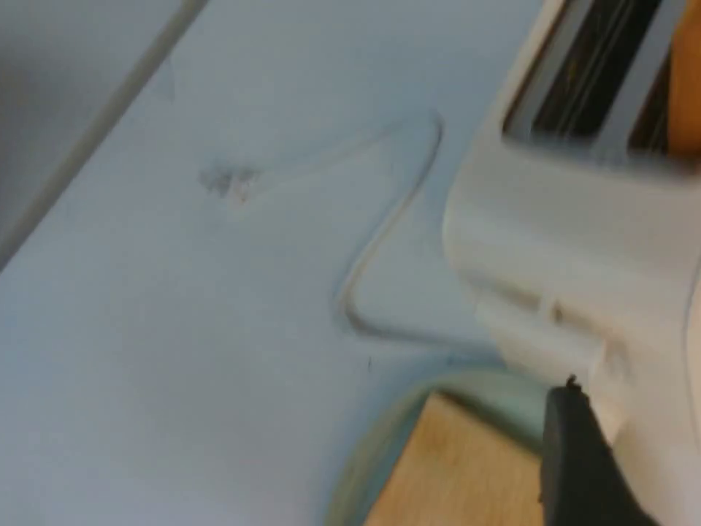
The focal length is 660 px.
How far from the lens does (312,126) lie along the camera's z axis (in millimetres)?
627

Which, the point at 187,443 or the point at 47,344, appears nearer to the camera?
the point at 187,443

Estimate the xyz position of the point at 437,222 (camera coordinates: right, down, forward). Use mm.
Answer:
(65, -30, 492)

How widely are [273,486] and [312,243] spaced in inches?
7.74

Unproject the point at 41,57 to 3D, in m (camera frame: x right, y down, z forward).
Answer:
(-0.457, -0.305, 1.025)

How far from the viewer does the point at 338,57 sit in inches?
25.61

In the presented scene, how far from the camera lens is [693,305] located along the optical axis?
0.219 metres

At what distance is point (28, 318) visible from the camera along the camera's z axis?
75.2 cm

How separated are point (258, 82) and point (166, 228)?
17.9cm

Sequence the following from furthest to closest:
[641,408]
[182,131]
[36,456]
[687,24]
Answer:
[182,131] > [36,456] > [641,408] > [687,24]

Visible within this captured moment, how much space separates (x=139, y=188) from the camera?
0.746 meters

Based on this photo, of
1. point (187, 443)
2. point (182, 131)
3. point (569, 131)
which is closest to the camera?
point (569, 131)

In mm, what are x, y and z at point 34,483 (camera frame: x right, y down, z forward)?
(-283, 198, 615)

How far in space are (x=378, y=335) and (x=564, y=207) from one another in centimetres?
25.4

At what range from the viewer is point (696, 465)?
32.1cm

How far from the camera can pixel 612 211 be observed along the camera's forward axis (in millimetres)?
229

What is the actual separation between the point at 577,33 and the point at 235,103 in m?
0.494

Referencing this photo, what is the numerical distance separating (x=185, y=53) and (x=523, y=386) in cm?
62.6

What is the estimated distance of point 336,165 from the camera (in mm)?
584

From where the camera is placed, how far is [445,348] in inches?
17.29

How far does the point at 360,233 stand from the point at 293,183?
105 millimetres
